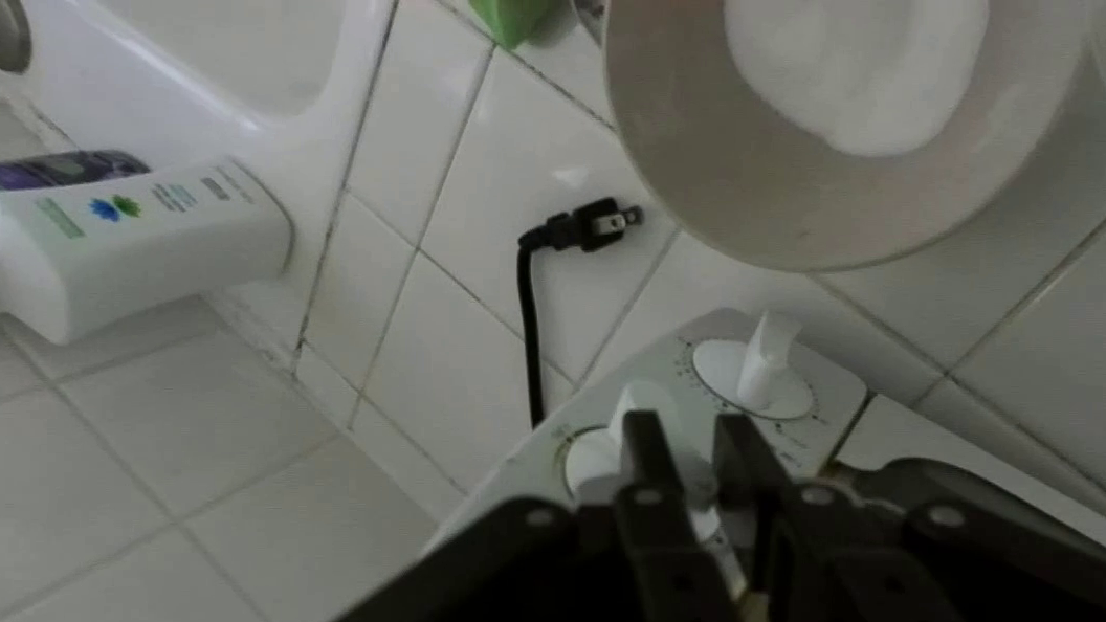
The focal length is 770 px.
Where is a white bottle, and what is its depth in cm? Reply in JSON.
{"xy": [95, 249], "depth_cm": 35.7}
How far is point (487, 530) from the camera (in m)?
0.12
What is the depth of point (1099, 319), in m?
0.24
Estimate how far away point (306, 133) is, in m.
0.41
